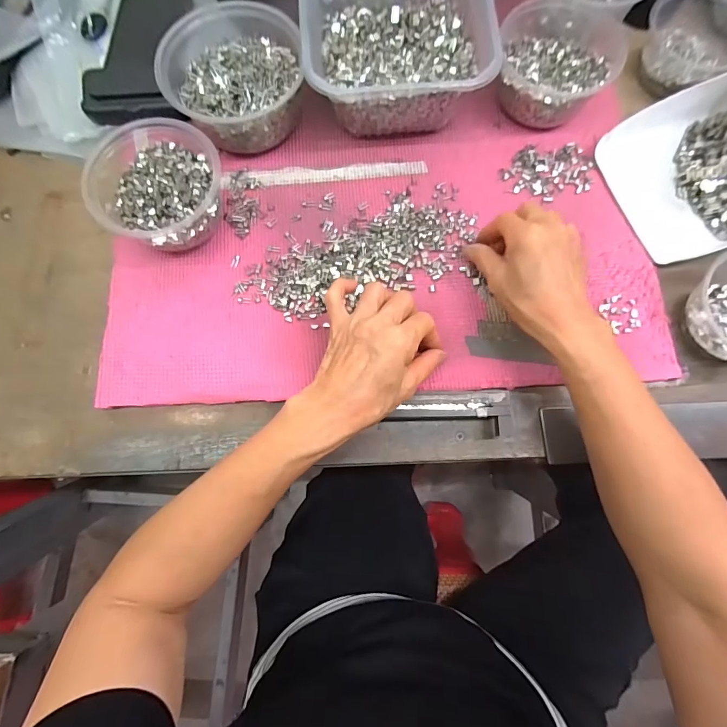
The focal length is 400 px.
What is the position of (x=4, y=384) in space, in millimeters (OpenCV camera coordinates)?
(-334, 20, 372)

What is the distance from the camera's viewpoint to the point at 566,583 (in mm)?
493

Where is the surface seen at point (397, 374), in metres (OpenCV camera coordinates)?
(0.026, 0.008, 0.295)

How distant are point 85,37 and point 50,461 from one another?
46.5cm

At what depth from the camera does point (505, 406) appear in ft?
1.100

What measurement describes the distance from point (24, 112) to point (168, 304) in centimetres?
28.0

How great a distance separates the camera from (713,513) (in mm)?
256

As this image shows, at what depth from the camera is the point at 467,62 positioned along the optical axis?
1.223 feet

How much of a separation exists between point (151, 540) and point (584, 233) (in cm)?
46.3

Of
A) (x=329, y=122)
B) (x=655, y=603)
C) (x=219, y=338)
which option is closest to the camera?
(x=655, y=603)

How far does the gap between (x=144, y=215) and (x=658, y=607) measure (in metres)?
0.513

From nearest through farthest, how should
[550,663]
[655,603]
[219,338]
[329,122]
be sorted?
[655,603] < [219,338] < [329,122] < [550,663]

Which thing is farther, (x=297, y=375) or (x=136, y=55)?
(x=136, y=55)

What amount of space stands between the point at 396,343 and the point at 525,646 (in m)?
0.452

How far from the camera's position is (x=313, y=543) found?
1.796 ft

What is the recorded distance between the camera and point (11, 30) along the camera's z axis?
0.431 metres

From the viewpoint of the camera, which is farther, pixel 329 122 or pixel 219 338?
pixel 329 122

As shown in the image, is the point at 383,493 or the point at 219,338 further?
the point at 383,493

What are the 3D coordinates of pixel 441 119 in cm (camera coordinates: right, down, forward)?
(7.8, -24.1, 39.7)

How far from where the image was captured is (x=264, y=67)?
14.87 inches

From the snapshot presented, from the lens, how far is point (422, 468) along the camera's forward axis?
3.312 feet

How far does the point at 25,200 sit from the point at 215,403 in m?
0.309

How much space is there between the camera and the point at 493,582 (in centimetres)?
53.8
